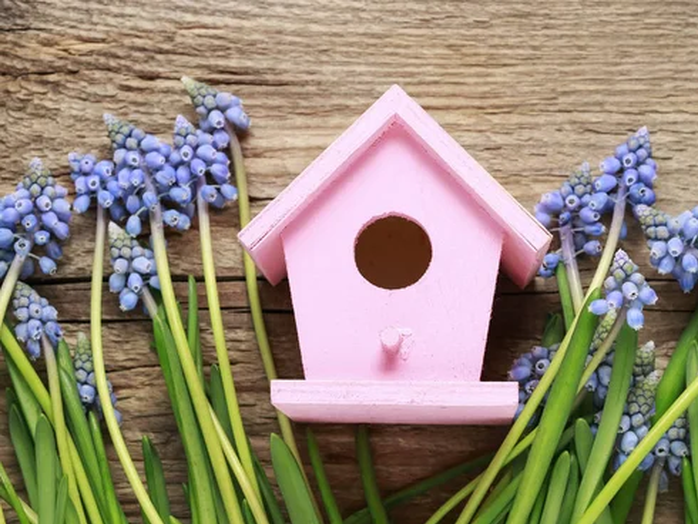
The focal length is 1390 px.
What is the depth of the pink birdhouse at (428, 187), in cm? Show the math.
Opposite edges: (394, 85), (394, 423)
Physical span ≈ 10.7 cm
Span in pixels = 423 - 85 = 338 px
Distance from the camera = focal length * physical span / span in pixels = 1390 * 10.7 / 338 = 44.0 cm
